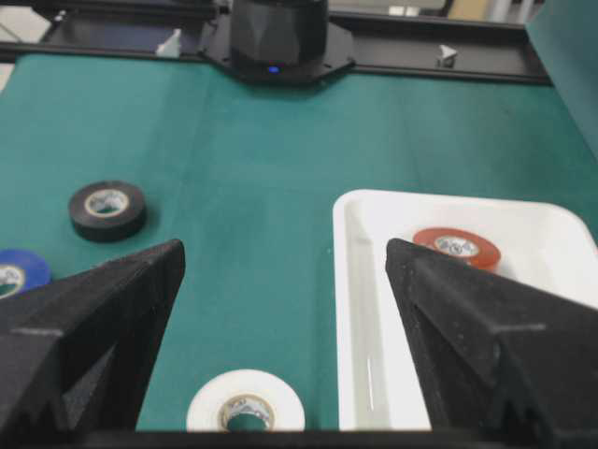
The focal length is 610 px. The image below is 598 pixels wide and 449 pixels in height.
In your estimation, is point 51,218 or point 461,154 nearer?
point 51,218

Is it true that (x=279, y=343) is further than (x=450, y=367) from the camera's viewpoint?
Yes

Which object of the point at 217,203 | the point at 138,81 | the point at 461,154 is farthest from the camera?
the point at 138,81

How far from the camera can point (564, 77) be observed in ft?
2.49

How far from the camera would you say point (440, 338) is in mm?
128

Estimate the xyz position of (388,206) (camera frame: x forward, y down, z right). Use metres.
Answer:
(0.535, -0.024, 0.082)

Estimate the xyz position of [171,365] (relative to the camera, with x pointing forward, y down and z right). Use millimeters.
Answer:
(436, 94, -89)

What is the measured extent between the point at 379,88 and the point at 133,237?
0.38 m

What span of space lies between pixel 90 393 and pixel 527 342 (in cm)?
8.4

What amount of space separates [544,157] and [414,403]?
375 mm

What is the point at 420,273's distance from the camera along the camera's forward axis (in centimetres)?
12.4

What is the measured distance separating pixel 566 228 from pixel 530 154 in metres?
0.17

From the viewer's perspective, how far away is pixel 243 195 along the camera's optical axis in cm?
58.4

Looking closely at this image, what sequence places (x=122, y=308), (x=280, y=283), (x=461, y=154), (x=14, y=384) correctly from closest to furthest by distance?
1. (x=14, y=384)
2. (x=122, y=308)
3. (x=280, y=283)
4. (x=461, y=154)

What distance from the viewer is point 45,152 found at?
0.61m

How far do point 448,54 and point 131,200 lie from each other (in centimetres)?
48.7

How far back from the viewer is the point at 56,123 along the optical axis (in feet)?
2.12

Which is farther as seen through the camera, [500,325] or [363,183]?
[363,183]

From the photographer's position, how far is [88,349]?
99 mm

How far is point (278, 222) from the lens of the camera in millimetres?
559

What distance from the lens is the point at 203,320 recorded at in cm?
46.9

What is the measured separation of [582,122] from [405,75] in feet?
0.72

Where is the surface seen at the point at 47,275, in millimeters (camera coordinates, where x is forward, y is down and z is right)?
(467, 32, -191)
